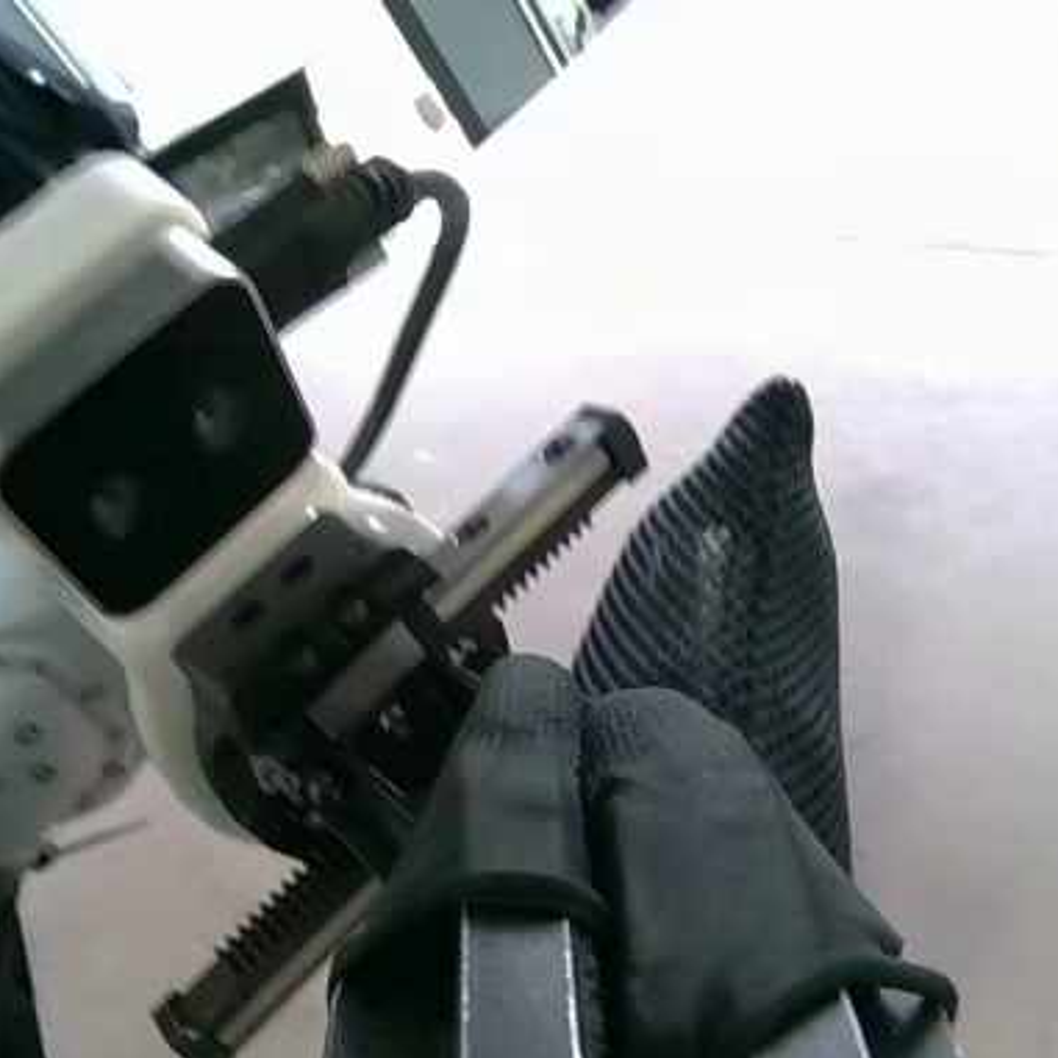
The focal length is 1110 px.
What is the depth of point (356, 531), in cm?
16.1
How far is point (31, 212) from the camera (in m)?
0.138
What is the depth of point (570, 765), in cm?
7.6
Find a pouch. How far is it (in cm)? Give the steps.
Location: (731, 598)
Endpoints: (585, 634), (837, 620)
Size in the image = sqrt((837 - 585)^2 + (634 - 620)^2) = 252 px
Actual size ≈ 4.8 cm
Distance from the camera = focal length * actual size / size in the image = 1110 * 4.8 / 252 = 21.1 cm
